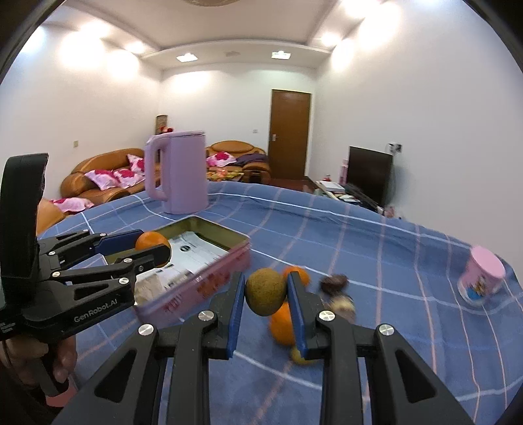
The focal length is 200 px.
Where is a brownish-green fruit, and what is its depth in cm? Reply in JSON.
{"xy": [265, 292], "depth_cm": 10.6}
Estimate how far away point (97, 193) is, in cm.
156.6
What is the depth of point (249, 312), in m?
0.23
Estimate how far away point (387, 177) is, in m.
1.34
